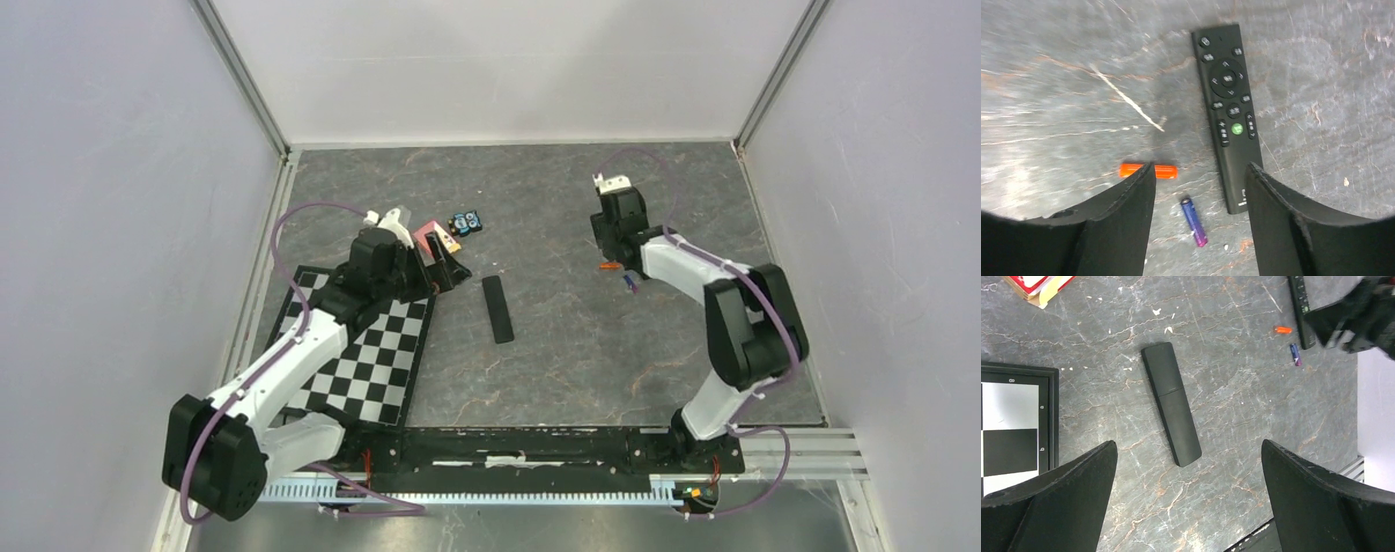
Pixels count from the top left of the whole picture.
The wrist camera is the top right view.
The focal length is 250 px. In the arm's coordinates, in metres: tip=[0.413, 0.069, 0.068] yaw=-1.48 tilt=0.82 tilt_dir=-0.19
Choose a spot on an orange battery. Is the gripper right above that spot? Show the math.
Orange battery: pixel (1164, 171)
Going straight down, the gripper lands at: (1181, 152)
Gap right in the image ≈ -0.015 m
Gap up in the image ≈ -0.013 m
Image right, in the arm's axes = (cos(yaw), sin(yaw)) = (cos(-1.48), sin(-1.48)) = (0.091, -0.996)
Image up, in the arm's axes = (-sin(yaw), cos(yaw)) = (0.996, 0.091)
Move = gap right * image right + gap up * image up = -0.015 * (0.091, -0.996) + (-0.013) * (0.996, 0.091) = (-0.014, 0.014) m
Goal = tip + move = (0.413, 0.069) + (-0.014, 0.014) = (0.399, 0.083) m
Length of the move = sqrt((-0.014)^2 + 0.014^2) = 0.01980 m
Lined up (within 0.02 m)? 0.01980 < 0.02, so yes
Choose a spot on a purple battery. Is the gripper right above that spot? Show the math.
Purple battery: pixel (1193, 221)
Going straight down, the gripper lands at: (1181, 152)
Gap right in the image ≈ 0.009 m
Gap up in the image ≈ -0.058 m
Image right, in the arm's axes = (cos(yaw), sin(yaw)) = (cos(-1.48), sin(-1.48)) = (0.091, -0.996)
Image up, in the arm's axes = (-sin(yaw), cos(yaw)) = (0.996, 0.091)
Move = gap right * image right + gap up * image up = 0.009 * (0.091, -0.996) + (-0.058) * (0.996, 0.091) = (-0.057, -0.014) m
Goal = tip + move = (0.413, 0.069) + (-0.057, -0.014) = (0.356, 0.055) m
Length of the move = sqrt((-0.057)^2 + (-0.014)^2) = 0.059 m
Lined up (within 0.02 m)? 0.059 >= 0.02, so no
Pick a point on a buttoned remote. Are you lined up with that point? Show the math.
Buttoned remote: pixel (1229, 115)
Going straight down, the gripper lands at: (1181, 152)
Gap right in the image ≈ 0.035 m
Gap up in the image ≈ 0.030 m
Image right, in the arm's axes = (cos(yaw), sin(yaw)) = (cos(-1.48), sin(-1.48)) = (0.091, -0.996)
Image up, in the arm's axes = (-sin(yaw), cos(yaw)) = (0.996, 0.091)
Move = gap right * image right + gap up * image up = 0.035 * (0.091, -0.996) + 0.030 * (0.996, 0.091) = (0.033, -0.032) m
Goal = tip + move = (0.413, 0.069) + (0.033, -0.032) = (0.446, 0.037) m
Length of the move = sqrt(0.033^2 + (-0.032)^2) = 0.046 m
Lined up (within 0.02 m)? 0.046 >= 0.02, so no
